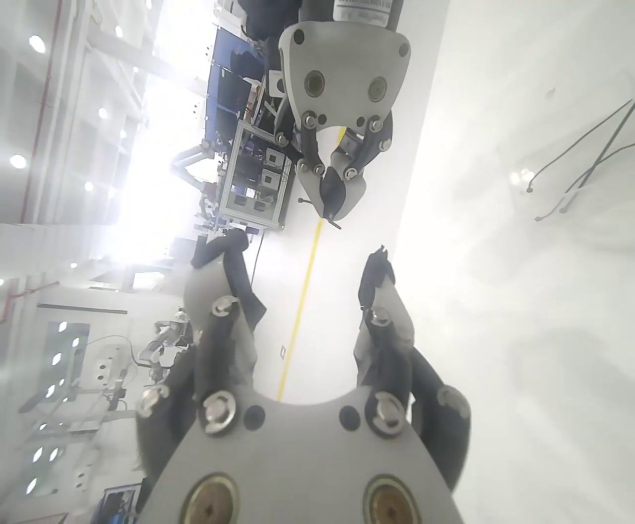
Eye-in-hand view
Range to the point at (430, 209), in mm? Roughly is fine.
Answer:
378
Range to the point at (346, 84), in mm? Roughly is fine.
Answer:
132
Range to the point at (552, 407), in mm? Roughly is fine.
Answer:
212
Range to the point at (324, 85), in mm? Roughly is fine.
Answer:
131
